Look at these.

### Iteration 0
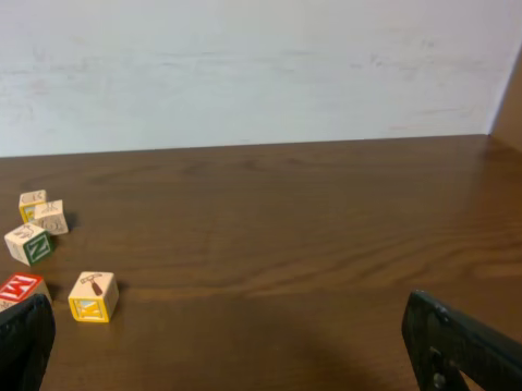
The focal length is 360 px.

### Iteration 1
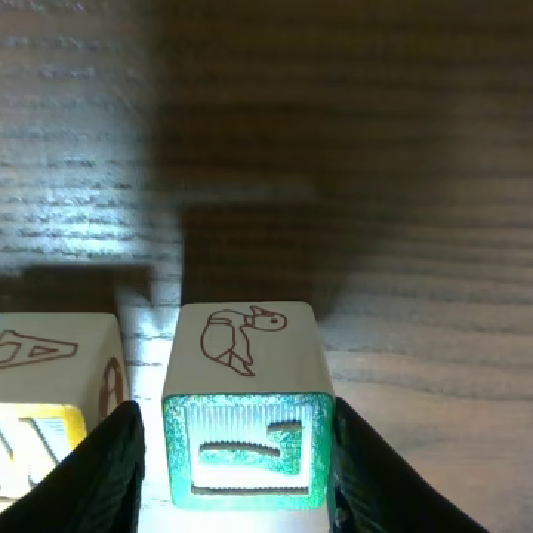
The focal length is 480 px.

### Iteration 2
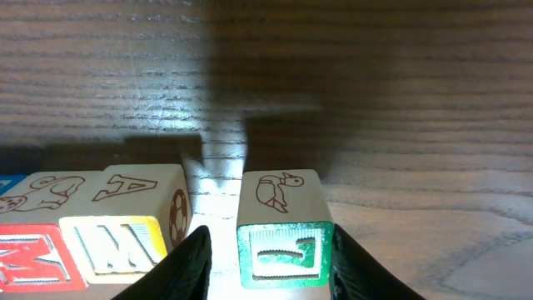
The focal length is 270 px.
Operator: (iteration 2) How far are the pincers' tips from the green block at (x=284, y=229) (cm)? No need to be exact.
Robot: 2
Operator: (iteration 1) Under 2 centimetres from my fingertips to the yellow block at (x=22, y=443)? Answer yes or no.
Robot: No.
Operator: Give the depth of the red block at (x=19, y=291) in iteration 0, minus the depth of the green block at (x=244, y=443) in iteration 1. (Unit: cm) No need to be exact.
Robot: 21
